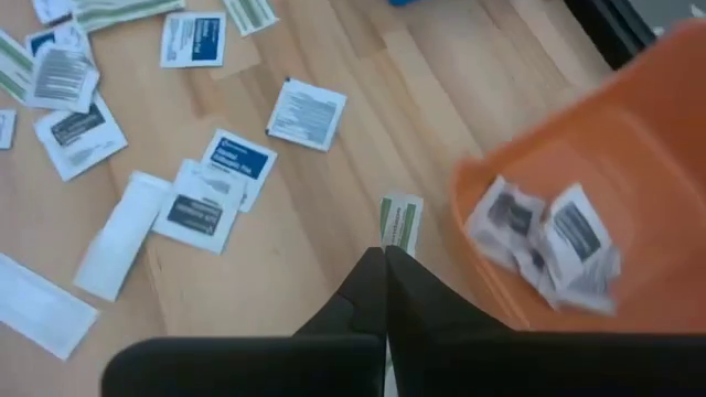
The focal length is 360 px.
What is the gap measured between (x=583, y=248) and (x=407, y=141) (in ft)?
0.45

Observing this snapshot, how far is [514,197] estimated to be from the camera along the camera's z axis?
25.0 centimetres

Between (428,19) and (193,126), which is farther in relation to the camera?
(428,19)

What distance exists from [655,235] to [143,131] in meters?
0.38

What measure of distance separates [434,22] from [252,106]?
0.16 metres

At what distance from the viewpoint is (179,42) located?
0.29 m

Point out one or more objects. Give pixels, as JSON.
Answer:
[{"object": "green-striped strip", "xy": [399, 224]}]

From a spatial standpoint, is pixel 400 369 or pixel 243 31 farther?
pixel 243 31

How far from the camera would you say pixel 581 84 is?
27.9 centimetres

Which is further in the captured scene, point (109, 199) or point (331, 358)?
point (109, 199)

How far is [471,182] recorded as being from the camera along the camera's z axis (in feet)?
0.81

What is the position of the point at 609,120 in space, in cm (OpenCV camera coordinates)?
(19.4, -5.9, 26.4)

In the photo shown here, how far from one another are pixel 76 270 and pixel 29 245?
0.04 metres

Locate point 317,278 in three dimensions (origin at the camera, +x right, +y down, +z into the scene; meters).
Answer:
(-0.022, 0.053, 0.244)

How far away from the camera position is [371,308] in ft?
0.22

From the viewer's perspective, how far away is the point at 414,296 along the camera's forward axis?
0.07 metres

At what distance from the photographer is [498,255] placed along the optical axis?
241mm

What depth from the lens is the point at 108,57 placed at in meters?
0.28
